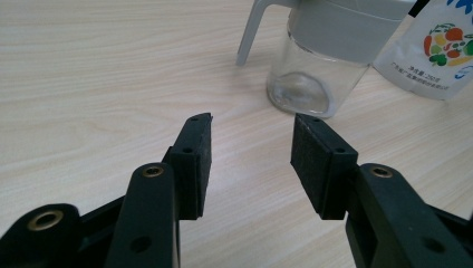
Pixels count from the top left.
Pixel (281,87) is 0.8in above the tabletop.
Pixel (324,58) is 2.4in above the tabletop.
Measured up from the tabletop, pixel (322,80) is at 1.7in.
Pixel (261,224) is 0.0in above the tabletop.
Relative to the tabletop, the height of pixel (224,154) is 0.0in.
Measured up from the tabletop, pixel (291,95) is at 0.7in.
